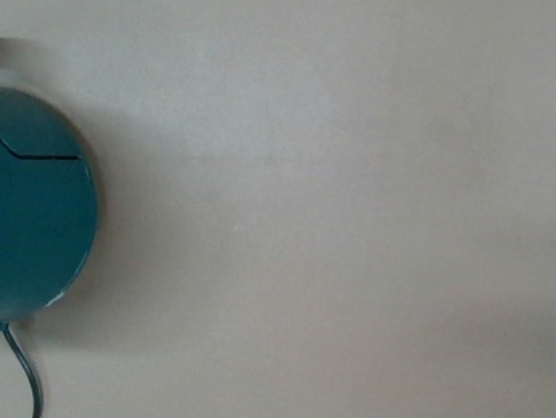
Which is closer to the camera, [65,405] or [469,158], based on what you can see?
[469,158]

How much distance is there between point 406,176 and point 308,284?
0.458 ft

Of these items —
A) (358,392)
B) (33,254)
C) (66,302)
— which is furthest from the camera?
(66,302)

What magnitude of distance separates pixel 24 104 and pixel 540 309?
49.9 cm

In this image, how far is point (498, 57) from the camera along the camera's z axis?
564 mm

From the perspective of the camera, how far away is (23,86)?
0.624 m

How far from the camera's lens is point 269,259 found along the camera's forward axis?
605 millimetres

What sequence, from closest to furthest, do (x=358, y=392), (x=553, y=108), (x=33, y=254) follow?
(x=33, y=254) → (x=553, y=108) → (x=358, y=392)

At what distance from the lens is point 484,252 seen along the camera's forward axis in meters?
0.576

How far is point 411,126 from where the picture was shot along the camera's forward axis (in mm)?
581

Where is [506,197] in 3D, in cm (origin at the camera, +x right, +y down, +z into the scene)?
(21.8, -1.1, 57.2)

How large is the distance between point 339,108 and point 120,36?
21.1 centimetres

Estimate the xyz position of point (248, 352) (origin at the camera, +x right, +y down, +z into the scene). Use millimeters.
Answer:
(-27, 140, 615)

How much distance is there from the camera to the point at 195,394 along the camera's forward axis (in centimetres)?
62.7

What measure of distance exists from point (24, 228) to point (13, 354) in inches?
8.00

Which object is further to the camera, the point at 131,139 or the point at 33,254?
the point at 131,139

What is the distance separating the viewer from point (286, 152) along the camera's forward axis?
596mm

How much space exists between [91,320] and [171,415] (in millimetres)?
122

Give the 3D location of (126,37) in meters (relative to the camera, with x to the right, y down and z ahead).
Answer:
(-0.135, -0.155, 0.607)

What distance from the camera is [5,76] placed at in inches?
24.63

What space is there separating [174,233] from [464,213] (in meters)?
0.277

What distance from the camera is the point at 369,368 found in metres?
0.597
